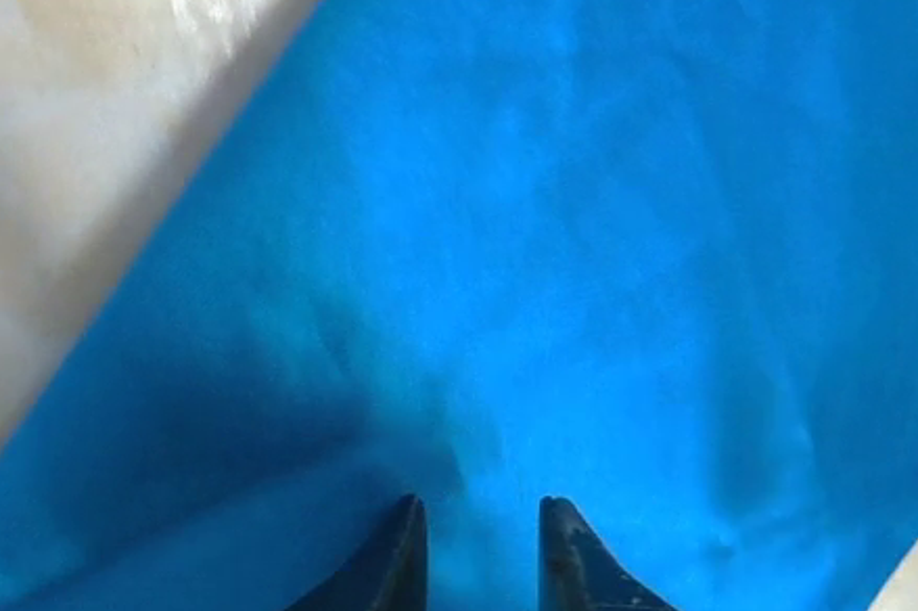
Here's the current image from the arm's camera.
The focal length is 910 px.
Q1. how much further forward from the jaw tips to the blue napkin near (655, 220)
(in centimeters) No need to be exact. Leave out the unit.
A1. 5

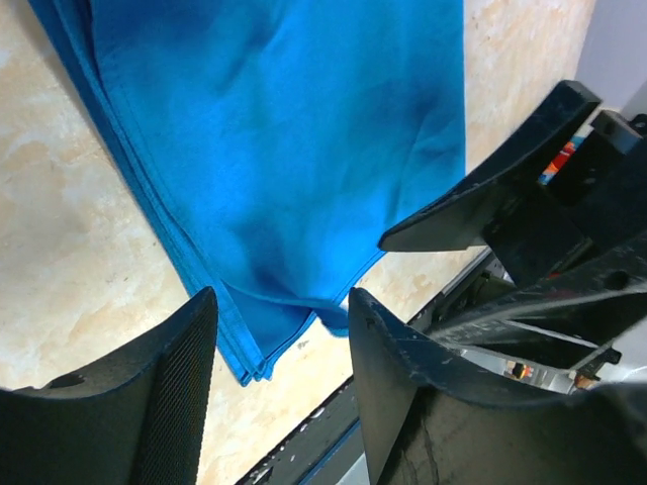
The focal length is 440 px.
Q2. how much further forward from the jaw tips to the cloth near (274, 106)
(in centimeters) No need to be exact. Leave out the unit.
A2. 10

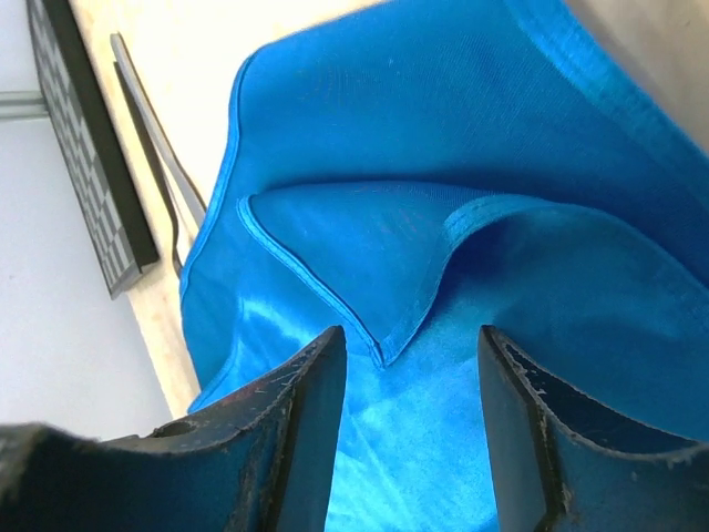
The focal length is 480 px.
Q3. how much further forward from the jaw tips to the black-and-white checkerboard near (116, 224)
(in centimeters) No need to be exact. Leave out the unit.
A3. 26

